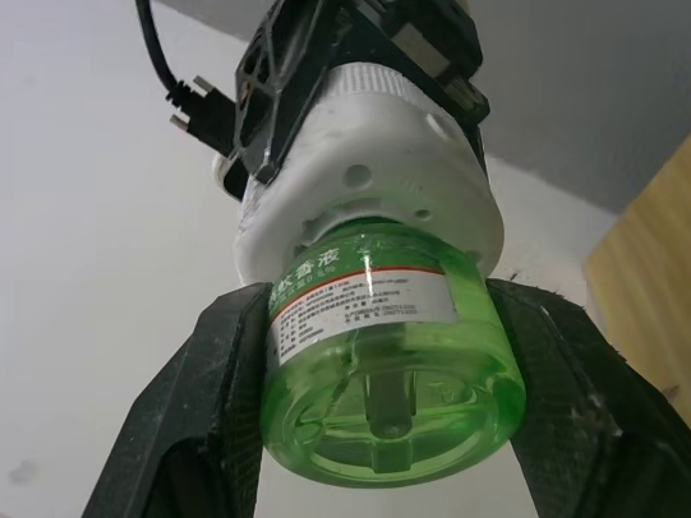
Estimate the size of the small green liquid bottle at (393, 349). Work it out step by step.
Real size ≈ 4.7 cm
Edges: (393, 222), (393, 486)
Size in pixels = 486 - 222 = 264 px
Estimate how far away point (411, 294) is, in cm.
7.3
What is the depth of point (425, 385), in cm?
7.2
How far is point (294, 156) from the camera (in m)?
0.10
